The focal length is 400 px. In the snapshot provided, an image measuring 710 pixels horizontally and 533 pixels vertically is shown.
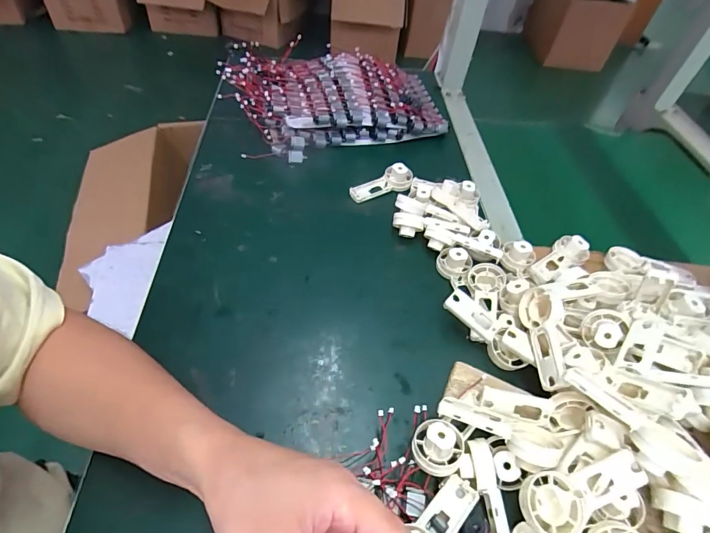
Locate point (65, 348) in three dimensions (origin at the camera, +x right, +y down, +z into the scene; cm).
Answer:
(-21.6, 6.1, 30.1)

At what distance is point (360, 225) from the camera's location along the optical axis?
1.663ft

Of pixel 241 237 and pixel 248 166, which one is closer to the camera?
pixel 241 237

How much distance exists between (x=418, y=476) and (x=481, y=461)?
51 mm

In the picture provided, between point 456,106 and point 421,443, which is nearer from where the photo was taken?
point 421,443

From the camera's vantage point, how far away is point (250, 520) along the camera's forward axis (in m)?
0.20

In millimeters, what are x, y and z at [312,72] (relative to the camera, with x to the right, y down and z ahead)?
(-69, -314, 652)

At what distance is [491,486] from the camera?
0.31 meters

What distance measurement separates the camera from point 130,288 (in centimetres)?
83.6

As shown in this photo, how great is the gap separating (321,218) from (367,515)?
14.17 inches

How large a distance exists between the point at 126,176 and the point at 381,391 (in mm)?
1179

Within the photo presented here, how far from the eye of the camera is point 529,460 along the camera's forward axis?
294 millimetres

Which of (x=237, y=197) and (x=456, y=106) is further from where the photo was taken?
(x=456, y=106)

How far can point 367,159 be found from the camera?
23.85 inches

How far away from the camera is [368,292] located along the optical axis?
0.44m

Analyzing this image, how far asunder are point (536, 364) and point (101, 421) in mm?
346

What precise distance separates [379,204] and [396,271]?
0.12 meters

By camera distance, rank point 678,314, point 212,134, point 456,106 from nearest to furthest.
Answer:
point 678,314
point 212,134
point 456,106

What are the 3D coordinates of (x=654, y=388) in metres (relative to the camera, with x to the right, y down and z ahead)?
(0.227, 0.092, 0.305)

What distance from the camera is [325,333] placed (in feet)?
1.35

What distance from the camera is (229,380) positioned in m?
0.37

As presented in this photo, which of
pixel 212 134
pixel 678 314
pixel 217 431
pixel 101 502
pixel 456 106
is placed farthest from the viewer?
pixel 456 106

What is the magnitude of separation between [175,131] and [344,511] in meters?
1.24
